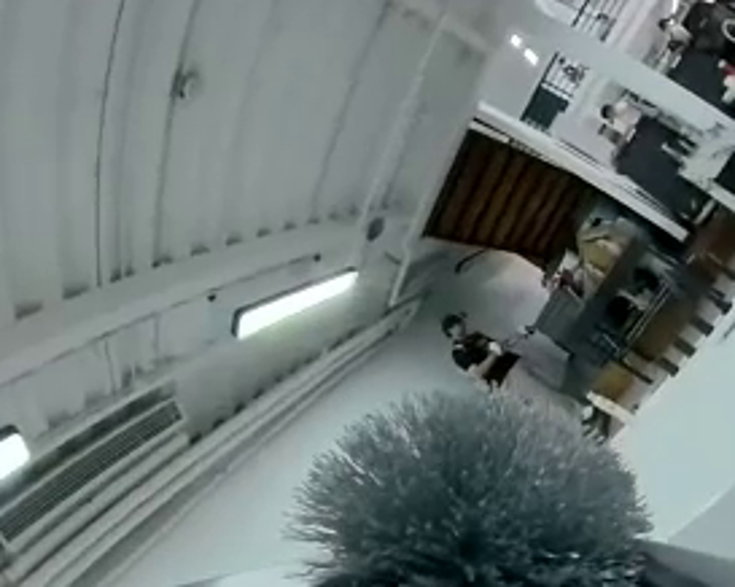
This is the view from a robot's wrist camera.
How far does point (216,378) lie from the point of view of this shot? Reply in plain English.
=> 3.01 m.
Tell me the distance between the camera and point (440,187). Reply in plain English.
=> The camera is 3.83 m from point (440,187).
Given point (238,60) and point (391,165), return the one closer to the camera. Reply in plain English.
=> Point (238,60) is nearer.
From the camera's point of view, is point (485,165) more than 2.5 m away?
=> yes
